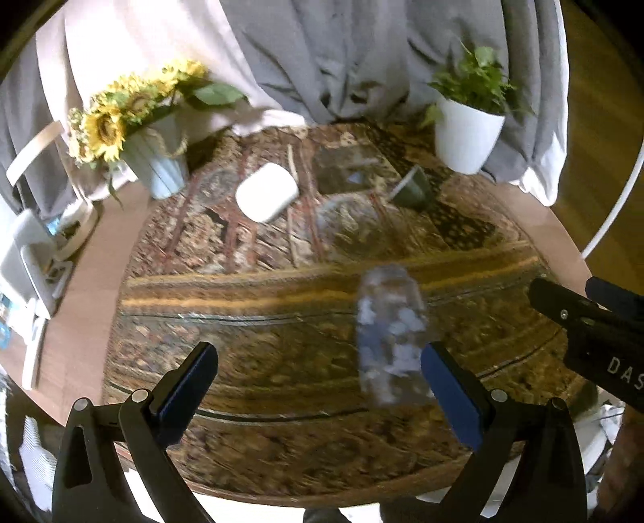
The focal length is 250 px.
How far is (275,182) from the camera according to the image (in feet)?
1.033

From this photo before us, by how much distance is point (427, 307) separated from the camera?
0.255 m

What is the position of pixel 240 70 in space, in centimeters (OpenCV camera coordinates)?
(-16.6, -42.4, 37.0)

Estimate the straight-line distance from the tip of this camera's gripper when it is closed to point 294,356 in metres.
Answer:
0.116

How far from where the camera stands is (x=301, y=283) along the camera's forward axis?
0.928 ft

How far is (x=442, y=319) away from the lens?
245 millimetres

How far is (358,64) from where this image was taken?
14.00 inches

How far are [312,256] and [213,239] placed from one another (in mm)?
150

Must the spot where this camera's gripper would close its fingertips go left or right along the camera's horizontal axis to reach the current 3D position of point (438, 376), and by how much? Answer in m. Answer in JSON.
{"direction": "right", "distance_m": 0.049}

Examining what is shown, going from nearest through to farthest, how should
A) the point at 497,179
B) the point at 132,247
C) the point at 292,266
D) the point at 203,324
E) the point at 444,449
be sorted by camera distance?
the point at 444,449 < the point at 203,324 < the point at 292,266 < the point at 132,247 < the point at 497,179

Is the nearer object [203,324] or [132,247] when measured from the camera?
[203,324]

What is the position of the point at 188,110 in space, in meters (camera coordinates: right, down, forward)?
(-0.279, -0.346, 0.391)

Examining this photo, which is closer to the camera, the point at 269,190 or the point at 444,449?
the point at 444,449

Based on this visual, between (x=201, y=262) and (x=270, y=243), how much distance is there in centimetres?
10.0

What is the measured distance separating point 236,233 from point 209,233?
4.8 cm

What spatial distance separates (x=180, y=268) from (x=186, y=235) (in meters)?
0.068

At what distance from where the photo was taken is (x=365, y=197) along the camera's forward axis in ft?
1.216

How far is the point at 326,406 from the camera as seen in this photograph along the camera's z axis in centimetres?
20.3

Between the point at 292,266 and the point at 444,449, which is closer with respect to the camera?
the point at 444,449

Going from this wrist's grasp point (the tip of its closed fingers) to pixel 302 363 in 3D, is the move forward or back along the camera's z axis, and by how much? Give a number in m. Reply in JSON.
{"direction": "forward", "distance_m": 0.098}

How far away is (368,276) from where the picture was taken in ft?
0.744

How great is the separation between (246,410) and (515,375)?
0.290 metres

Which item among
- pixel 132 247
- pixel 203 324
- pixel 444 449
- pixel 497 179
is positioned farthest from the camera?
pixel 497 179

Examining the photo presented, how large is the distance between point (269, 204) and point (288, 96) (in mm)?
355

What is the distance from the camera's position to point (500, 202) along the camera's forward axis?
0.362 meters

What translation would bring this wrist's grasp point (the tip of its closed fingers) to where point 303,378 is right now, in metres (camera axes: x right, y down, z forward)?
(-0.015, 0.067, 0.089)

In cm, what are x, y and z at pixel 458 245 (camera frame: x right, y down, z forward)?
(19.4, -3.8, 30.5)
